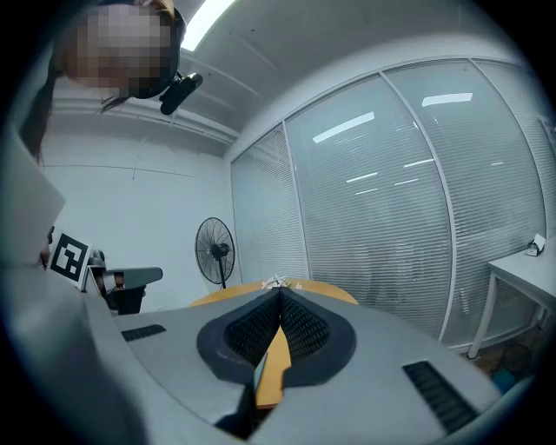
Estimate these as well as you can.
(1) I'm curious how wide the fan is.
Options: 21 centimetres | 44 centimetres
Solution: 44 centimetres
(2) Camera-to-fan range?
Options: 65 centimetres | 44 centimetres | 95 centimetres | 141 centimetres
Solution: 141 centimetres
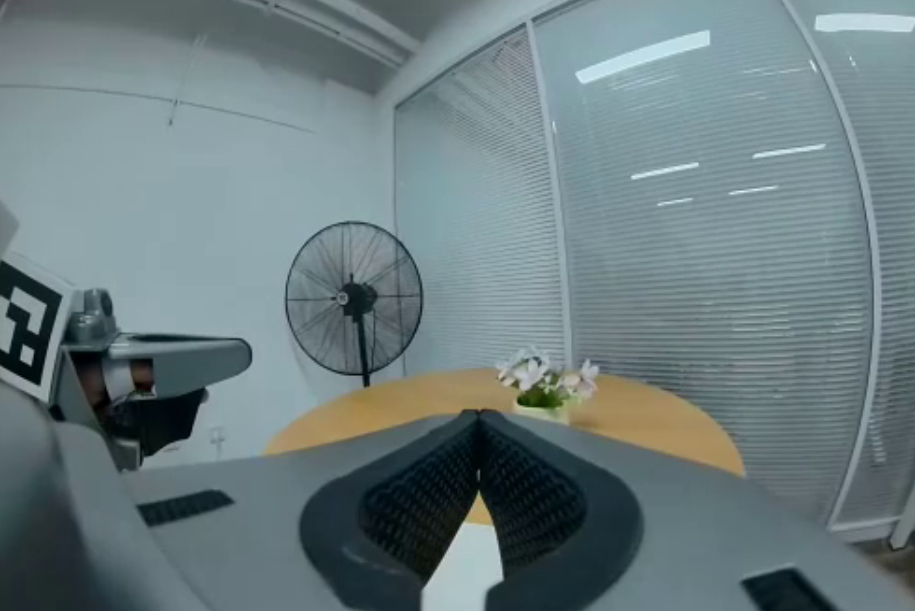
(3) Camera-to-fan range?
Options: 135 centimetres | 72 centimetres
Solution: 135 centimetres
